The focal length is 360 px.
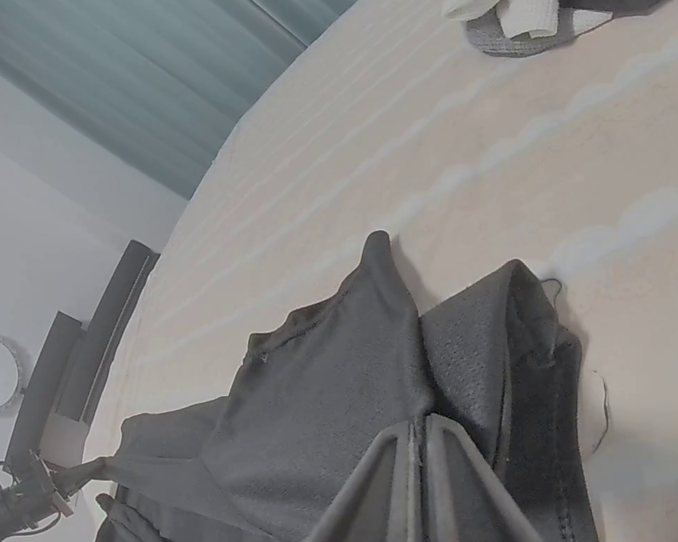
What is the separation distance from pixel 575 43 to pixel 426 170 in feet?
0.404

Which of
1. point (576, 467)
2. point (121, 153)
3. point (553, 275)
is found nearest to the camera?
point (576, 467)

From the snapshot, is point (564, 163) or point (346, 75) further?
point (346, 75)

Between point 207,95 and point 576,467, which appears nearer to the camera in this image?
point 576,467

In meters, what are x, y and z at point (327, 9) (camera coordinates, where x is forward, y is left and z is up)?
(1.334, 0.092, 1.107)

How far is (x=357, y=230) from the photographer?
0.828 ft

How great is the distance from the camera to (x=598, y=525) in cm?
7.4

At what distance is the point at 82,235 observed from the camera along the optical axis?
2253 millimetres

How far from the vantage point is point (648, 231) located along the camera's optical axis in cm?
9.5

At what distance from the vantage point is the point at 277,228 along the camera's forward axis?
387mm

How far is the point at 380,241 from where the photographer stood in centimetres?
20.6

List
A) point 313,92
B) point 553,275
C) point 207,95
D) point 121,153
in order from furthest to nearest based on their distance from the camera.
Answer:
point 121,153, point 207,95, point 313,92, point 553,275

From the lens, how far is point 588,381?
9.5cm

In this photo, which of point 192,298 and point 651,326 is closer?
point 651,326

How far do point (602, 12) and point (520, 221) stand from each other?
142mm

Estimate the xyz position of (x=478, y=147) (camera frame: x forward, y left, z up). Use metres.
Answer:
(0.188, -0.078, 0.070)

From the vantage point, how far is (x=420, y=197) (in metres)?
0.211

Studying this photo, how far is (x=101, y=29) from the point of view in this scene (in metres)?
1.595

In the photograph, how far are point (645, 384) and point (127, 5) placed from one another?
2.276 metres

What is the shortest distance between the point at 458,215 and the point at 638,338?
0.352 feet

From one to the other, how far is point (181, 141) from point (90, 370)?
150.3 cm

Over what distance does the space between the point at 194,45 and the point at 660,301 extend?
208.6 cm

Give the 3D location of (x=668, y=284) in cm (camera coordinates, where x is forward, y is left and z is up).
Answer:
(8.4, -10.1, -0.7)
